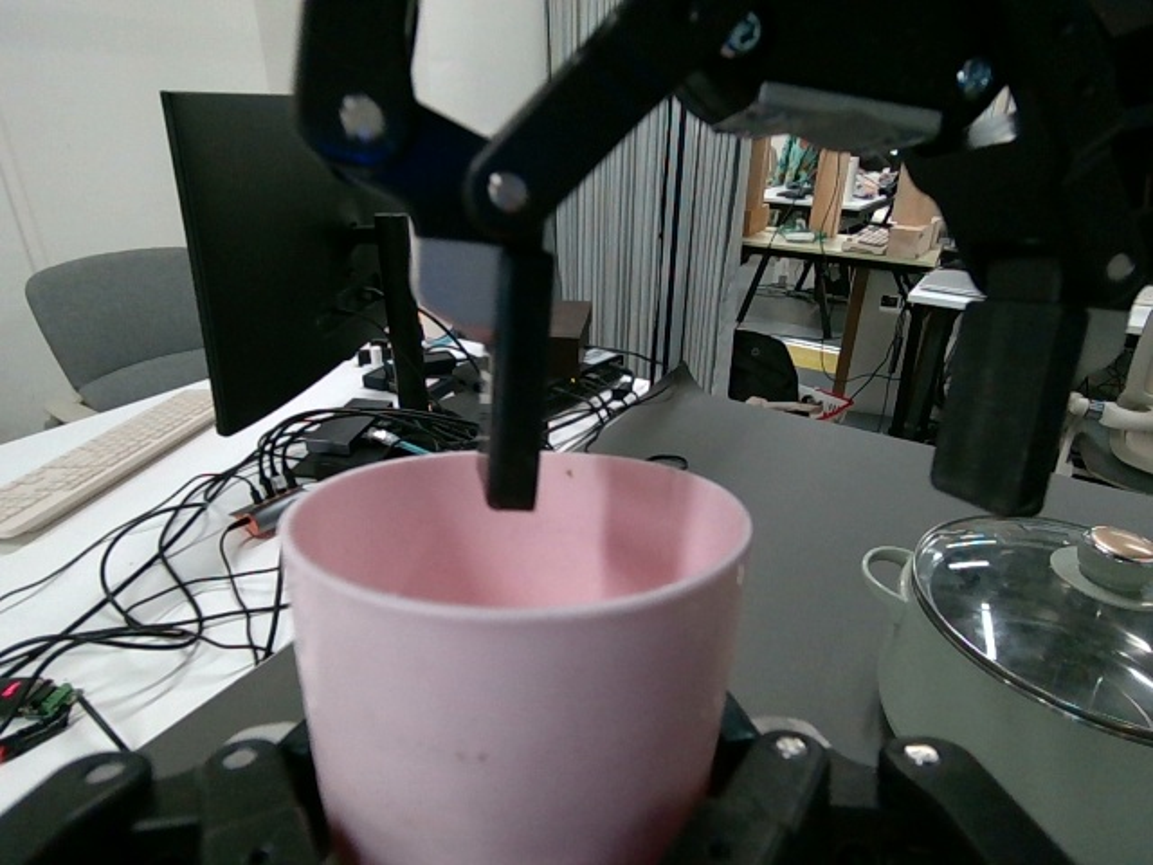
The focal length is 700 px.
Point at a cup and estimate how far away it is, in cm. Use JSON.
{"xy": [516, 658], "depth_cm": 7.5}
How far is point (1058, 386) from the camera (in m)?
0.15
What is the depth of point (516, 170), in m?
0.11
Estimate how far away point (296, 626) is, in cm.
9.0
